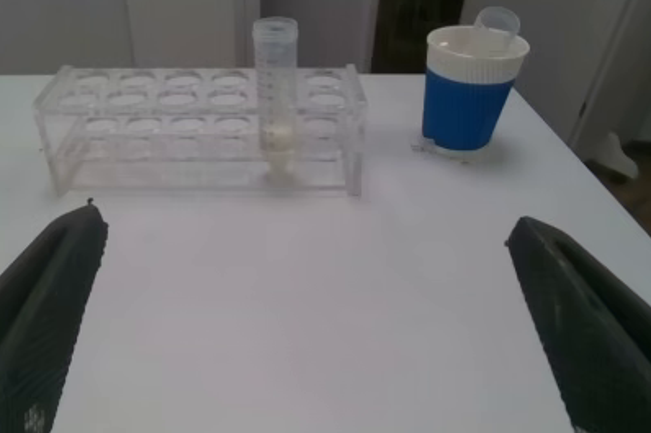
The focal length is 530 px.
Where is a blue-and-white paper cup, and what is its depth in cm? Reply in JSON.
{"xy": [475, 53], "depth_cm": 43.3}
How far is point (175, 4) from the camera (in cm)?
115.6
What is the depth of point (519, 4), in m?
1.404
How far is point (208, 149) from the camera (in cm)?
41.4
